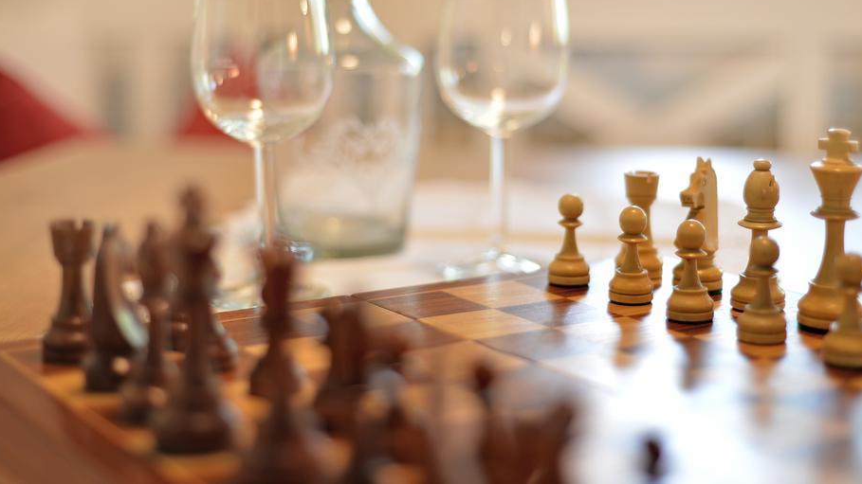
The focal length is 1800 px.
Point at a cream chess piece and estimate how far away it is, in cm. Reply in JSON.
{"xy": [835, 219], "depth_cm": 83.2}
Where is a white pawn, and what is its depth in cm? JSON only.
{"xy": [851, 320], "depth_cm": 76.5}
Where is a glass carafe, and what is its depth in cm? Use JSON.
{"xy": [357, 110], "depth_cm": 110.1}
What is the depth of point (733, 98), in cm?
255.6
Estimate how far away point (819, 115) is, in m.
2.483
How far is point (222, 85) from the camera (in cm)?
94.8
